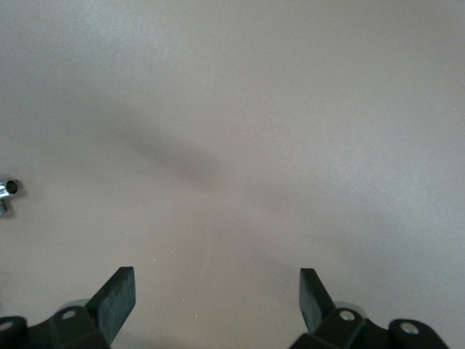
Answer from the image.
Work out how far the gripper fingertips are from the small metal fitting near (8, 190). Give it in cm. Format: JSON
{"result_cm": 25.8}
